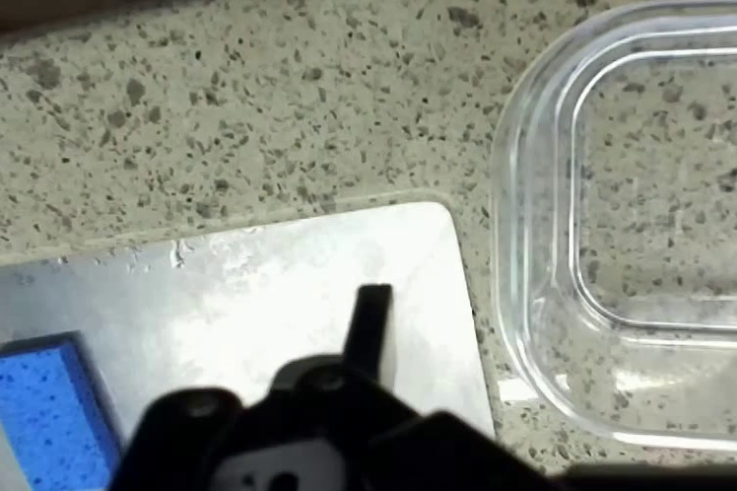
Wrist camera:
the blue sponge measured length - 115 mm
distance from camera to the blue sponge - 518 mm
